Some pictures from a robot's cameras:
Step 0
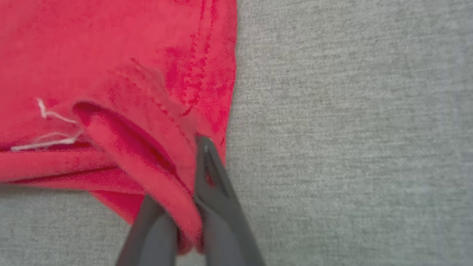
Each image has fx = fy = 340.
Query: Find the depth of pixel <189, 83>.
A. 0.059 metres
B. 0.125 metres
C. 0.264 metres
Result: B.
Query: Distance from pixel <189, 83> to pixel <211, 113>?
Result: 0.014 metres.
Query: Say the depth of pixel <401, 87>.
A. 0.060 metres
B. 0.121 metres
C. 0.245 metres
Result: B.
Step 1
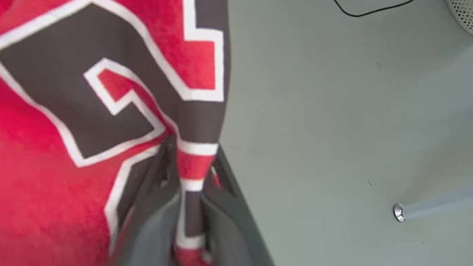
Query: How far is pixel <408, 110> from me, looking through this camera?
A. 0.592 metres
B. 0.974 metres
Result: B.
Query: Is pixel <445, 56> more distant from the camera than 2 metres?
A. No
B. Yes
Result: A.
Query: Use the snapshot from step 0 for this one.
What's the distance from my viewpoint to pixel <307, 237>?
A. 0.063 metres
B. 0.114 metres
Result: B.
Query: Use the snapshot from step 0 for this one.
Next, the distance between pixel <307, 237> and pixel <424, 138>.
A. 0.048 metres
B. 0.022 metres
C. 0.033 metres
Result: A.
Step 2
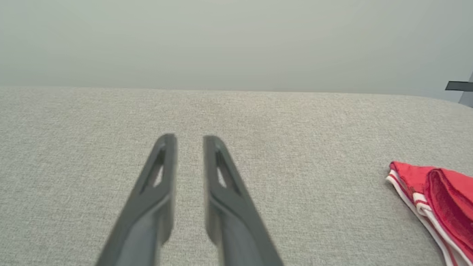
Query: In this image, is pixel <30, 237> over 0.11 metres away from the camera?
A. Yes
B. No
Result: A.
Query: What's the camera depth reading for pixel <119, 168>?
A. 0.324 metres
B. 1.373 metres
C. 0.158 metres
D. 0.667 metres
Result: A.
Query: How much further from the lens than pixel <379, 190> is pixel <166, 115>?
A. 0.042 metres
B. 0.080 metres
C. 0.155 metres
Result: B.
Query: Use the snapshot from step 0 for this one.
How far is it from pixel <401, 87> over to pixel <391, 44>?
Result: 0.016 metres.
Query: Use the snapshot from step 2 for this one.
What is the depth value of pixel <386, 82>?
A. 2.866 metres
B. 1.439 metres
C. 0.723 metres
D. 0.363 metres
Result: C.
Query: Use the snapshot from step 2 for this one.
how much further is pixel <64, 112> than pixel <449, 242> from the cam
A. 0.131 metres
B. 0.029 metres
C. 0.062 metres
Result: A.
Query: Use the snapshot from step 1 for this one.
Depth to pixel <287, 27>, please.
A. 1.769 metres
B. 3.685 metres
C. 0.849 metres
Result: C.
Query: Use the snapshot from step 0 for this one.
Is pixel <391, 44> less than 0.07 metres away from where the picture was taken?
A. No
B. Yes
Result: A.
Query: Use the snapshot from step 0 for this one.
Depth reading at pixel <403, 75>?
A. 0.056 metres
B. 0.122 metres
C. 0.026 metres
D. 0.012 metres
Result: B.
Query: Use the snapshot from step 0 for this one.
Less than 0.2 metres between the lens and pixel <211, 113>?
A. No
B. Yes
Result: B.
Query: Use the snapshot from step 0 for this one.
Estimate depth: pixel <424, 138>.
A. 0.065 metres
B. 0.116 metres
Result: B.
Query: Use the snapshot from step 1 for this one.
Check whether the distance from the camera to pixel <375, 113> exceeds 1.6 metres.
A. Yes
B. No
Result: B.
